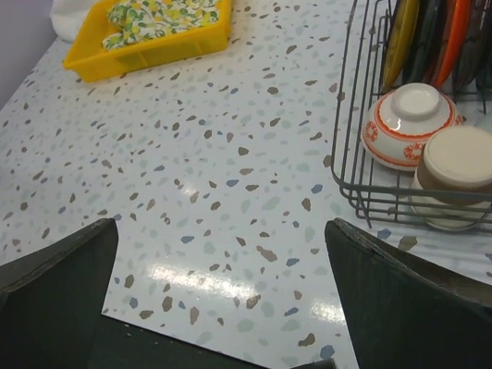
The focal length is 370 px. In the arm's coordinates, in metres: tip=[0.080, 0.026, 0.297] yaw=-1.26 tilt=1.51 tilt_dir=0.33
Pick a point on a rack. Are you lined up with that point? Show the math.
Rack: pixel (376, 190)
Spot straight below the gripper: (320, 354)
Gap right in the picture ≈ 0.084 m
Gap up in the picture ≈ 0.118 m
Picture right, in the arm's axes = (cos(yaw), sin(yaw)) = (cos(-1.26), sin(-1.26)) = (0.306, -0.952)
Picture up, in the arm's axes = (-sin(yaw), cos(yaw)) = (0.952, 0.306)
Move = gap right · picture right + gap up · picture up = 0.084 · (0.306, -0.952) + 0.118 · (0.952, 0.306) = (0.138, -0.044) m
Target = tip + move = (0.080, 0.026) + (0.138, -0.044) = (0.218, -0.018) m
Length of the move = √(0.138² + (-0.044)²) = 0.145 m
Lined up (within 0.02 m)? 0.145 ≥ 0.02, so no
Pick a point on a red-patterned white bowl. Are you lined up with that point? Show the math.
Red-patterned white bowl: pixel (412, 113)
Spot straight below the gripper: (320, 354)
Gap right in the picture ≈ 0.143 m
Gap up in the picture ≈ 0.214 m
Picture right, in the arm's axes = (cos(yaw), sin(yaw)) = (cos(-1.26), sin(-1.26)) = (0.306, -0.952)
Picture up, in the arm's axes = (-sin(yaw), cos(yaw)) = (0.952, 0.306)
Move = gap right · picture right + gap up · picture up = 0.143 · (0.306, -0.952) + 0.214 · (0.952, 0.306) = (0.247, -0.071) m
Target = tip + move = (0.080, 0.026) + (0.247, -0.071) = (0.327, -0.045) m
Length of the move = √(0.247² + (-0.071)²) = 0.257 m
Lined up (within 0.02 m)? 0.257 ≥ 0.02, so no
